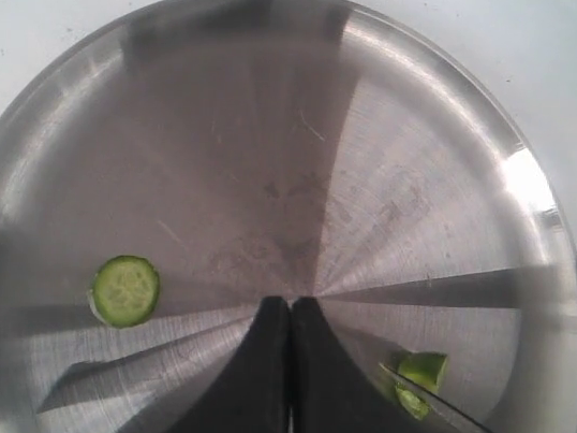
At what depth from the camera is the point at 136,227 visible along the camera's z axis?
7.66 inches

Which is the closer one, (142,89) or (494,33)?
(142,89)

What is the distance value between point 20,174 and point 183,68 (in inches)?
2.90

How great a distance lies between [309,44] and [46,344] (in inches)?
6.23

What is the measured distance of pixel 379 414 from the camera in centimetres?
7.4

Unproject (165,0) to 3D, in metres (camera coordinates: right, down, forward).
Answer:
(-0.051, -0.089, 0.215)

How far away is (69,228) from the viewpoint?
0.186 m

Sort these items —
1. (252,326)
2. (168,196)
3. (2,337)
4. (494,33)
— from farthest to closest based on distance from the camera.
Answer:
(494,33) > (168,196) > (2,337) > (252,326)

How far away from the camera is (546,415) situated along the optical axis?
24.0 centimetres

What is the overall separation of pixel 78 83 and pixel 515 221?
205 mm

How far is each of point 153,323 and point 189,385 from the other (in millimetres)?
25

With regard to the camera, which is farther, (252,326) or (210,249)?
(210,249)

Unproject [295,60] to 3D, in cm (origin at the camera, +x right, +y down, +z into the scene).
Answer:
(0.3, -6.9, 23.1)

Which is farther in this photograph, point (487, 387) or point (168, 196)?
point (487, 387)

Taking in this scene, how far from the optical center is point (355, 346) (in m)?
0.215

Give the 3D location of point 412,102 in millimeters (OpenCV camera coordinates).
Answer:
(59, -54, 250)

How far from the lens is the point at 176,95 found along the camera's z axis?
209 mm

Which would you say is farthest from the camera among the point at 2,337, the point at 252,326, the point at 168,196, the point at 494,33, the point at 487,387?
the point at 494,33

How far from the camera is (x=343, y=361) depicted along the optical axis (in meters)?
0.089

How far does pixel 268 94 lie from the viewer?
224mm

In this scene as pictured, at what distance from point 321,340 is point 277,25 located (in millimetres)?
170

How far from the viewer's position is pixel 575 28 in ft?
1.014

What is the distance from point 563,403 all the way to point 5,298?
0.772ft
